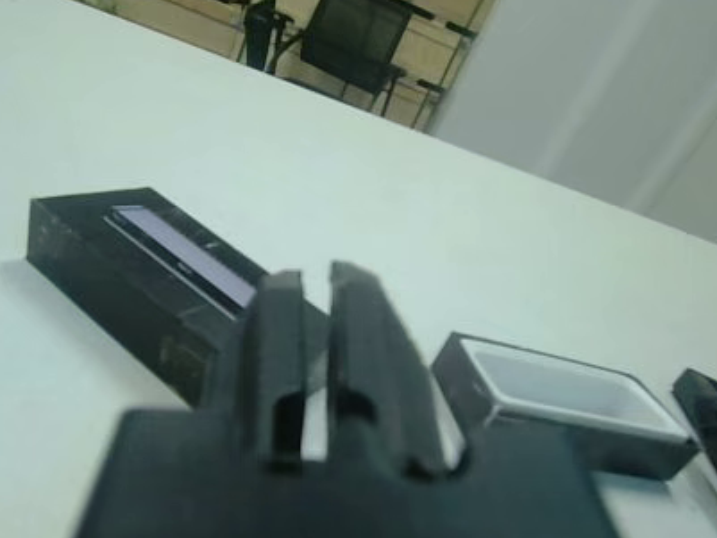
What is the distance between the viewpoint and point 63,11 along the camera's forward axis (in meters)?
0.536

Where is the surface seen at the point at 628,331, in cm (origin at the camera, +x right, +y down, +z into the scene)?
(19.2, 4.5, 38.9)

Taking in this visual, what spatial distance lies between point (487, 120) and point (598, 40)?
610mm

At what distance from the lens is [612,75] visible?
2.863 metres

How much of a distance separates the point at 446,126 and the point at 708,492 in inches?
113.19

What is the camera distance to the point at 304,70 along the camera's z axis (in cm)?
267.9

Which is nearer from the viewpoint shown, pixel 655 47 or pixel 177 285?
pixel 177 285

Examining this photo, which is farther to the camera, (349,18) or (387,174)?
(349,18)

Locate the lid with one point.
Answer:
(147, 270)

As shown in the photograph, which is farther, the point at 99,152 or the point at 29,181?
the point at 99,152

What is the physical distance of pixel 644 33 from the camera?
2780 mm

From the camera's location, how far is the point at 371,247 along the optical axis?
0.336 meters

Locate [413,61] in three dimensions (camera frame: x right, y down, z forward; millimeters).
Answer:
(289, -1100, 2975)

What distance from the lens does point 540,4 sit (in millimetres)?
2744

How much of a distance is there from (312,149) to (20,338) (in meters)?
0.334

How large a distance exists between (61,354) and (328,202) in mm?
235

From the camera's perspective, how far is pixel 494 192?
0.583m

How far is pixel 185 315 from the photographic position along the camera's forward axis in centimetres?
16.2
